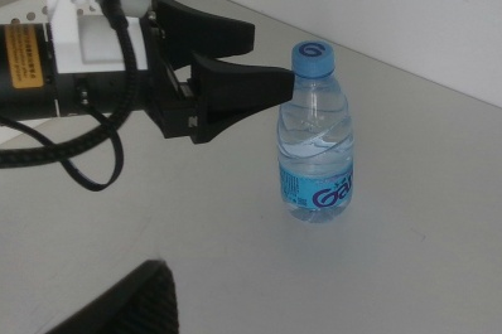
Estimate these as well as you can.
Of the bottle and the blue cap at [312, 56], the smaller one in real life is the blue cap.
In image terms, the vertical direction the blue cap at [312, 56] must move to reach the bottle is down.
